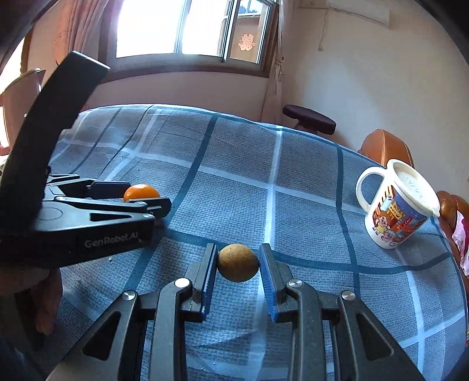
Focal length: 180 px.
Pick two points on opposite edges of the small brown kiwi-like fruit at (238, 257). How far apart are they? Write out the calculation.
Actual size ≈ 2.6 cm
Endpoints: (238, 243), (238, 282)
Apparent size = 282 - 243 = 39 px
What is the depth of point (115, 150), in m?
0.23
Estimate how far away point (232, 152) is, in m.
0.24
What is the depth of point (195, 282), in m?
0.08
